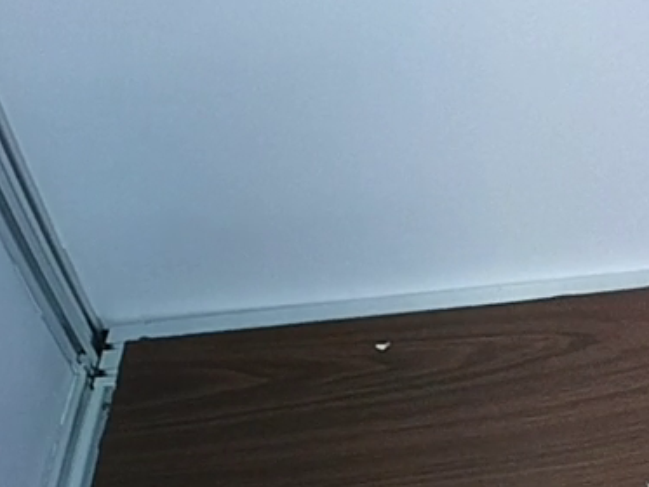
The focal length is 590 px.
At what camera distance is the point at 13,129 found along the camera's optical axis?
0.376 metres

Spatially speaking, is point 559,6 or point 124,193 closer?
point 559,6

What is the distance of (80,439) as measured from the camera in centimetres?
38.2

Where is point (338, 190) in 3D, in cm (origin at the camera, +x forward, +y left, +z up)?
(41.9, -1.0, 3.8)

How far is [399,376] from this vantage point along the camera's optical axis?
39.5 cm

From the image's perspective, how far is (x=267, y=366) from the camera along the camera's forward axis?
1.361ft

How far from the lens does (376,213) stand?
0.430m

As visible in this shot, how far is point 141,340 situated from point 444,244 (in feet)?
0.828

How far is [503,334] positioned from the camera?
416 millimetres

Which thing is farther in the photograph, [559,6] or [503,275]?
[503,275]

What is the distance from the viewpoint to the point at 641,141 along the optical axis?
0.397m

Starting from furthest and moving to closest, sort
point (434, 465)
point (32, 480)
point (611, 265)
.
point (611, 265), point (32, 480), point (434, 465)

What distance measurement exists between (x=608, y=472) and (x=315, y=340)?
0.228m

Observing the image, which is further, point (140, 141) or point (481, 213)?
point (481, 213)

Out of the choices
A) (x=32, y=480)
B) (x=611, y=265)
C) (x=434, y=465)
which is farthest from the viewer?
(x=611, y=265)

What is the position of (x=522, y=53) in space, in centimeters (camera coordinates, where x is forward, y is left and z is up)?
(36.2, -13.1, 12.8)

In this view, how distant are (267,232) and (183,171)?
78 mm

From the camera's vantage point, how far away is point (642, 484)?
30.3 cm

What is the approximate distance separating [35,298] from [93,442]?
127 mm

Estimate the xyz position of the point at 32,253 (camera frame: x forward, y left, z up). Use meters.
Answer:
(0.412, 0.224, -0.003)

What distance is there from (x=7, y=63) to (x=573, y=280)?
0.457 metres

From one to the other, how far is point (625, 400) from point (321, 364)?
0.218m

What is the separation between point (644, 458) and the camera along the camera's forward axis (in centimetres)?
31.7
